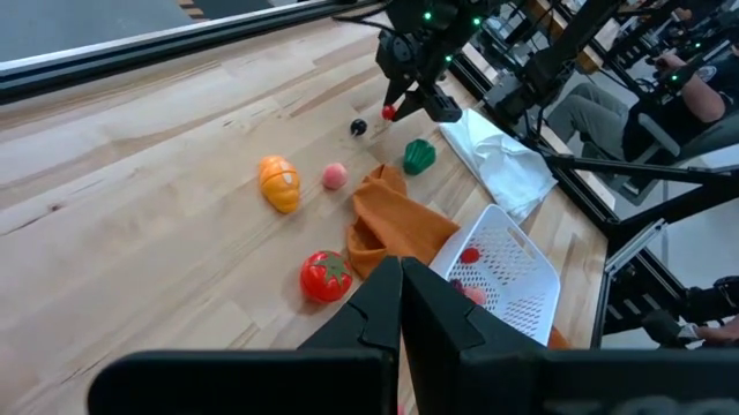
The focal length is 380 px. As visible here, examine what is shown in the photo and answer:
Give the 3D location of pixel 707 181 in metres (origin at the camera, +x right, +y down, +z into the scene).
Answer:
(0.614, -0.054, 0.677)

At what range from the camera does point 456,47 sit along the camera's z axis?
1.510 feet

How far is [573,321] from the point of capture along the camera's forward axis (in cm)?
62.8

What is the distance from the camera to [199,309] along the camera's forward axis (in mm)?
345

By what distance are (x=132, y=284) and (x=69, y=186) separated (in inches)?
4.26

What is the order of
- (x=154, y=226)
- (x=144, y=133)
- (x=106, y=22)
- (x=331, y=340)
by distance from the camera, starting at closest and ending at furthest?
1. (x=331, y=340)
2. (x=154, y=226)
3. (x=144, y=133)
4. (x=106, y=22)

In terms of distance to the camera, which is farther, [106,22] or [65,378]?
[106,22]

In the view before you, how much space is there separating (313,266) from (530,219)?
486mm

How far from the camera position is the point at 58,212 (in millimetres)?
322

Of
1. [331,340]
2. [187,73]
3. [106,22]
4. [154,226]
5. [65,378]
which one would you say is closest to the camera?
[331,340]

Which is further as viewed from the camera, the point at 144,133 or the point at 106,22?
the point at 106,22

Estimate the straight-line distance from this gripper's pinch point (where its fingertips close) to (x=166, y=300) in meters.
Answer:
0.303

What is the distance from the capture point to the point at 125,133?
38.5 centimetres

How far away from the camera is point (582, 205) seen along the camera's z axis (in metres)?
0.829

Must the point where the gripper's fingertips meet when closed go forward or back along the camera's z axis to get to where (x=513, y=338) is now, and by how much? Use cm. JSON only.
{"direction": "back", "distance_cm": 4.8}

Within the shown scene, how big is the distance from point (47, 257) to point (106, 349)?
0.091 m

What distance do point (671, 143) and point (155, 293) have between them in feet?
6.475

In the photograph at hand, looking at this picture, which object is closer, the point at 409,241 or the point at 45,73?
the point at 45,73

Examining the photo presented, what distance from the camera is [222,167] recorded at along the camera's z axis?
425mm

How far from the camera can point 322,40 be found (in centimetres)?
63.4

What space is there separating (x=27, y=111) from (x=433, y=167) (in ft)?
1.671

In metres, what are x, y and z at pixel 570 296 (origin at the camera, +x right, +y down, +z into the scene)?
(0.352, 0.152, 0.657)

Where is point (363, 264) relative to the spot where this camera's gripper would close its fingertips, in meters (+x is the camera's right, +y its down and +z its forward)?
(-0.020, 0.044, 0.332)

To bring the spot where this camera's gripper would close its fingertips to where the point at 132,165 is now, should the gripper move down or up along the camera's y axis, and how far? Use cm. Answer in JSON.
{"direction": "up", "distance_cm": 6.5}

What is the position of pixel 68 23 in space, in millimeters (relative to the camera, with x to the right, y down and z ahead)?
(-1088, -673, 1329)

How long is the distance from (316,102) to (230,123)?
0.145 meters

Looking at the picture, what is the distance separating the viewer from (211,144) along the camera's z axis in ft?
1.414
